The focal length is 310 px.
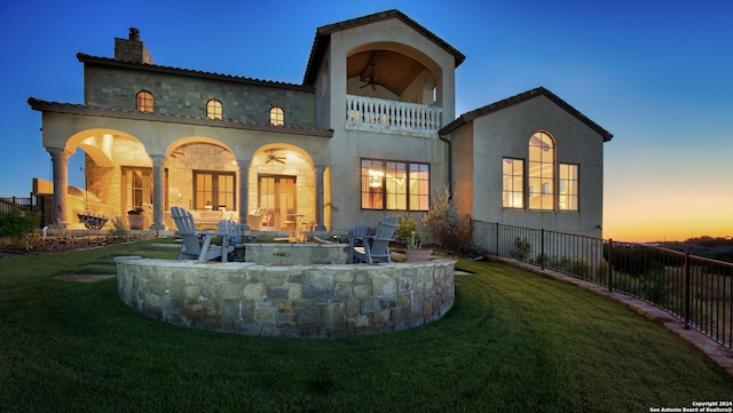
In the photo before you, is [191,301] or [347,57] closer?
[191,301]

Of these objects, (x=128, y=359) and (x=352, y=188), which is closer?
(x=128, y=359)

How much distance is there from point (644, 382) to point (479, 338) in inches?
50.5

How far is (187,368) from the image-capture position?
2301 mm

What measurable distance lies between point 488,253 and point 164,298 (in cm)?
820

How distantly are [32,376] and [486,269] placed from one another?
6878 mm

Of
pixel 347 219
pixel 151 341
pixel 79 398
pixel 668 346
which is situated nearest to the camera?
pixel 79 398

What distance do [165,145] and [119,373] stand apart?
9.41 m

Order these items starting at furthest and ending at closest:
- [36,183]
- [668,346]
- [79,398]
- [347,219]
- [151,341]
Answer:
[36,183]
[347,219]
[668,346]
[151,341]
[79,398]

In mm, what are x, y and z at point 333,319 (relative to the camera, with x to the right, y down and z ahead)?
(-329, 1141, 3105)

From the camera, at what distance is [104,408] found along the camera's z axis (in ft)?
5.93

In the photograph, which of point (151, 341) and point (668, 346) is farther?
point (668, 346)

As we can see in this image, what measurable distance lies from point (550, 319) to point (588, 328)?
1.27 ft

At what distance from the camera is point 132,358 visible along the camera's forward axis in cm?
237

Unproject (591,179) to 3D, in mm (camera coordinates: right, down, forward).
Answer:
(8394, -1025, 11508)

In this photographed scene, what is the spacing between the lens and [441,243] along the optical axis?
9.53m

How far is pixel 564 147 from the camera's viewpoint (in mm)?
11352

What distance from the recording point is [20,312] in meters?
3.09

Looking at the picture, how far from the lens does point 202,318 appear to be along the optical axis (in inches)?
122

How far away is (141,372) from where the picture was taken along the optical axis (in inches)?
86.8

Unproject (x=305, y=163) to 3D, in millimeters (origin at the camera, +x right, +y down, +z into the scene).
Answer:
(-2796, -1986, 14078)

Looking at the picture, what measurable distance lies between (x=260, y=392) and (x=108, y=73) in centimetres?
1457

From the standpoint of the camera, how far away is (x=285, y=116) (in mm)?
13672
